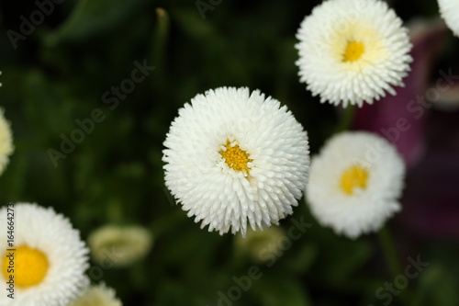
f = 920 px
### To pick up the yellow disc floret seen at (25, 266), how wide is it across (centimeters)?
Maybe 1.3 cm.

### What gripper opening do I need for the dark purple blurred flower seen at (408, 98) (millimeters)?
I'd say 25 mm.

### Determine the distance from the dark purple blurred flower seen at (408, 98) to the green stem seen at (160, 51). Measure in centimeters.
approx 10.0 cm

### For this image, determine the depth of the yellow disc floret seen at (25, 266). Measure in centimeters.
27.4 cm from the camera.

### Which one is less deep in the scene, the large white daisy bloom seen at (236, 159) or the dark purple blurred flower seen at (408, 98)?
The large white daisy bloom is closest.

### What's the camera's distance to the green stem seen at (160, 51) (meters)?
The camera is 0.325 m from the green stem seen at (160, 51).

